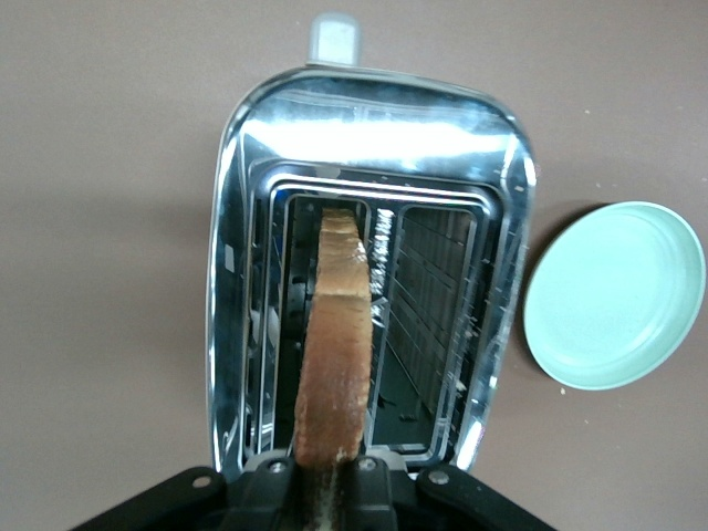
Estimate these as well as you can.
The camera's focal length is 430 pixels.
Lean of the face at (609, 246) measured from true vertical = 84°
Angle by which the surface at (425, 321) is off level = 52°
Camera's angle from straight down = 18°
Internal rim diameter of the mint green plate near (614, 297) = 18.4 centimeters
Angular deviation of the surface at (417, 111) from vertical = 84°
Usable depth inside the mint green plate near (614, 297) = 1.9 centimeters
